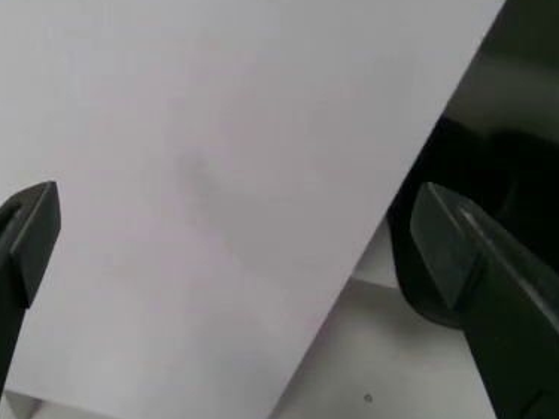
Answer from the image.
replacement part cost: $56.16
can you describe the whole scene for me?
a big, plain, pale panel or sheet fills most of the view, with a straight edge running diagonally. two dark gripper fingers come in from the left and right sides. beyond the edge there's a dark rounded object and a light surface with a small round mark on it.
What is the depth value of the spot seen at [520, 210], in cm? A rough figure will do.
34
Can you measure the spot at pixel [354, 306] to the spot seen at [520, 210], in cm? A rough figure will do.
21
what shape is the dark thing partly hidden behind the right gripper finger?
its visible edge is rounded.
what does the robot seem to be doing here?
it seems to be moving its open gripper over a pale flat surface, though the exact task isn't clear.
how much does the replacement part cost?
the replacement part costs $56.16.
